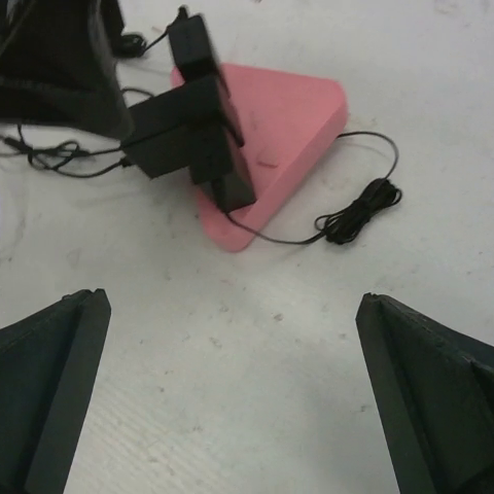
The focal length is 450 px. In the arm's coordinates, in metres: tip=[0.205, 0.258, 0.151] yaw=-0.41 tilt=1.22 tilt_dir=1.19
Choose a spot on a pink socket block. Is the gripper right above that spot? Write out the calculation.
Pink socket block: at (290, 105)
Where the gripper would land: (256, 352)
Gap right in the image ≈ 0.029 m
Gap up in the image ≈ 0.157 m
Image right, in the arm's axes = (cos(yaw), sin(yaw)) = (cos(-0.41), sin(-0.41)) = (0.917, -0.399)
Image up, in the arm's axes = (-sin(yaw), cos(yaw)) = (0.399, 0.917)
Move = gap right * image right + gap up * image up = 0.029 * (0.917, -0.399) + 0.157 * (0.399, 0.917) = (0.089, 0.132) m
New position = tip + move = (0.205, 0.258) + (0.089, 0.132) = (0.294, 0.390) m
Length of the move = sqrt(0.089^2 + 0.132^2) = 0.159 m
Lined up (within 0.02 m)? 0.159 >= 0.02, so no
